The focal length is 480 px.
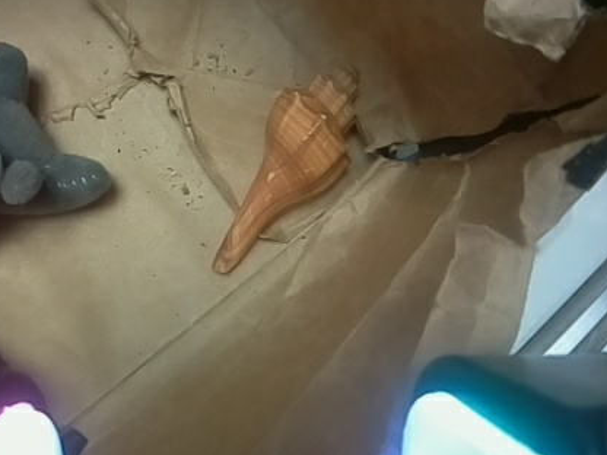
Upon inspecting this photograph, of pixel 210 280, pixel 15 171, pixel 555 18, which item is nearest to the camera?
pixel 555 18

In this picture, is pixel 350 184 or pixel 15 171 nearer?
pixel 15 171

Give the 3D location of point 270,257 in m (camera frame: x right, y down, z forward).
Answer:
(-0.012, 0.012, 0.188)

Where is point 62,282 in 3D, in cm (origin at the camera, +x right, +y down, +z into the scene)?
(-8.8, 2.0, 16.6)

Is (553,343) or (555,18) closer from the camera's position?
(555,18)

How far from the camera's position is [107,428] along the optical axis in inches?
6.46

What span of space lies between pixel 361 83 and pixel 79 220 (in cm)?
12.0

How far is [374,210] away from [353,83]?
4.9 centimetres

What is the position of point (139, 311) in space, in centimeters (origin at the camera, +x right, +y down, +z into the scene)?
(-6.0, 3.1, 17.3)

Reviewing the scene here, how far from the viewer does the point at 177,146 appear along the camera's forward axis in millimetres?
184

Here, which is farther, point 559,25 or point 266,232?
point 266,232

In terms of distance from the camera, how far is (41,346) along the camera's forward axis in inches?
6.34

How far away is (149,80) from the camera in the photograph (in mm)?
183

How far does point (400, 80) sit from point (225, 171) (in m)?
0.072

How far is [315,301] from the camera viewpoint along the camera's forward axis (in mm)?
177

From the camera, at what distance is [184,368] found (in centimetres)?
17.3

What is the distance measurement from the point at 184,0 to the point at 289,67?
0.050 meters

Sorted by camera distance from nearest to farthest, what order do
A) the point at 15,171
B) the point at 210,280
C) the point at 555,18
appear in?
the point at 555,18 → the point at 15,171 → the point at 210,280

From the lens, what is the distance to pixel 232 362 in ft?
0.574

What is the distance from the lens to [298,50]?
19.7 centimetres

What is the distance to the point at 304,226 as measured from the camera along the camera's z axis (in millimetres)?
191

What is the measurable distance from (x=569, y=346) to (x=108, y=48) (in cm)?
22.6

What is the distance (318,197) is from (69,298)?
102mm
